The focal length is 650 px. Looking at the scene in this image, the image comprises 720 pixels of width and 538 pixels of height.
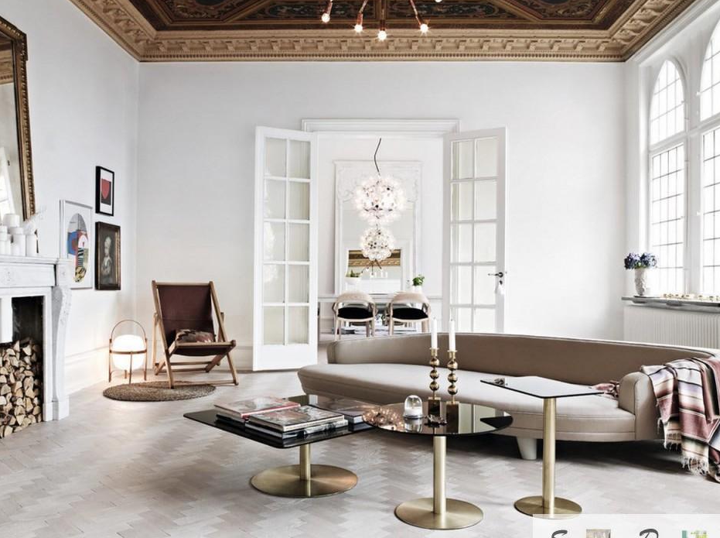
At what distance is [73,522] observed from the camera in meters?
2.79

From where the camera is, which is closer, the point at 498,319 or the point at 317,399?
the point at 317,399

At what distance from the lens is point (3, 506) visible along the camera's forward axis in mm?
3000

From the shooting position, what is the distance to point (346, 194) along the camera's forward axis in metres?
12.0

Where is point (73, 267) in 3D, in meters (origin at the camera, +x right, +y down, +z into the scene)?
(-2.65, -0.01, 6.02)

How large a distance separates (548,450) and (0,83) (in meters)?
4.50

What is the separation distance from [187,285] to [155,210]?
1.12m

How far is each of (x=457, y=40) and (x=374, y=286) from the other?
19.1 feet

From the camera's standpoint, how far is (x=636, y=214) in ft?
23.1

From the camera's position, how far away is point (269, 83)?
7504mm

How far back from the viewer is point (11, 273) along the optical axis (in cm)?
436

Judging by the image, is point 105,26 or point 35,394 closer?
point 35,394

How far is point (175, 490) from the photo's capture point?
3179 millimetres

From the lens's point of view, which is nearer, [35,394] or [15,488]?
[15,488]

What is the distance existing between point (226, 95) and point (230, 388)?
3443mm

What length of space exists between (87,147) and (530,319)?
5.01 meters

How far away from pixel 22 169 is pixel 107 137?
6.20ft

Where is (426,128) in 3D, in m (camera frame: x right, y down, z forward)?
(0.77, -1.61, 7.40)

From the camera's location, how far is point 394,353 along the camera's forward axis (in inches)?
205

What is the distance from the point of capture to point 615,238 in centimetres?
729

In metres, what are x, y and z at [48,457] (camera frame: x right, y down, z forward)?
(-1.82, 1.10, 3.80)

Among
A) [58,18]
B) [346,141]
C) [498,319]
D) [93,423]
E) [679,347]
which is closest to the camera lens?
[679,347]

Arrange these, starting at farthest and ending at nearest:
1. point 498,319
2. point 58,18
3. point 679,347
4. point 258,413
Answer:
1. point 498,319
2. point 58,18
3. point 679,347
4. point 258,413
